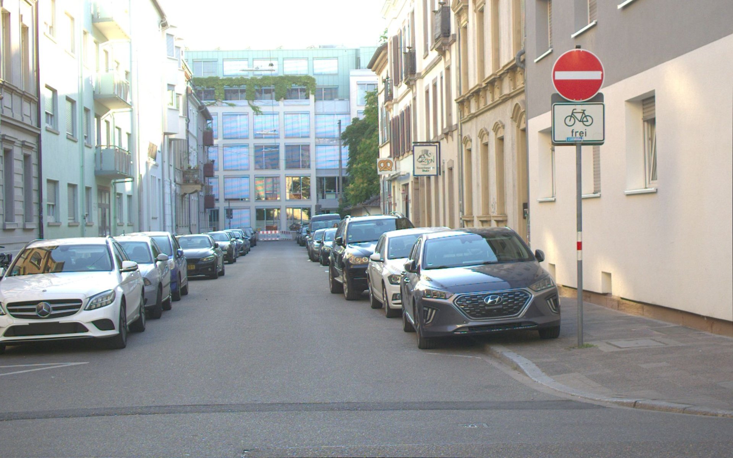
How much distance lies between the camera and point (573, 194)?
924 inches

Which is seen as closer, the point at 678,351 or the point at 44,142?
the point at 678,351

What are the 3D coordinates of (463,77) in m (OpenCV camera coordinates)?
(2.91, -4.28, 38.27)

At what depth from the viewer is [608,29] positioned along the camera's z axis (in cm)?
2061

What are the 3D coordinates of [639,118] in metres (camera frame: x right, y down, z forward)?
(4.00, -1.53, 19.01)

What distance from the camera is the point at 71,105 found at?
40280mm

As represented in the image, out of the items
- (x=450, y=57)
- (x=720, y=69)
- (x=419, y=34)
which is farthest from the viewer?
(x=419, y=34)

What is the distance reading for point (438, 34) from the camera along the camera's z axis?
4666 centimetres

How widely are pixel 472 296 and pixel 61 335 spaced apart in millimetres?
5093

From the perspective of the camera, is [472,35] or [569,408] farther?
[472,35]

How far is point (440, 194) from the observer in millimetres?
46779

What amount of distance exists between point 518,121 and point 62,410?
66.6ft

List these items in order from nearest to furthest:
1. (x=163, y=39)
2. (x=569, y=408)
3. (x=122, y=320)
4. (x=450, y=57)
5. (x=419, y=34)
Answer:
1. (x=569, y=408)
2. (x=122, y=320)
3. (x=450, y=57)
4. (x=419, y=34)
5. (x=163, y=39)

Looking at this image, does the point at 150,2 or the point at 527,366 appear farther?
the point at 150,2

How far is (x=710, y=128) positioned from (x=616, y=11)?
487cm

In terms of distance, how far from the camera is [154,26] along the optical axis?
62.8 metres

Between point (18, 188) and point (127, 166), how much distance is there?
14.9 m

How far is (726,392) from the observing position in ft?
37.2

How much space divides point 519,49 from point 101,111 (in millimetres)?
21984

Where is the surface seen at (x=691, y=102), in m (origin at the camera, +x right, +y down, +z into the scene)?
(4.12, -1.52, 16.47)

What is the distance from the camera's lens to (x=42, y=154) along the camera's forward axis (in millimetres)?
35844

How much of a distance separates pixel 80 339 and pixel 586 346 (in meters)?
6.26

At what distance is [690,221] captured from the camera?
54.2ft
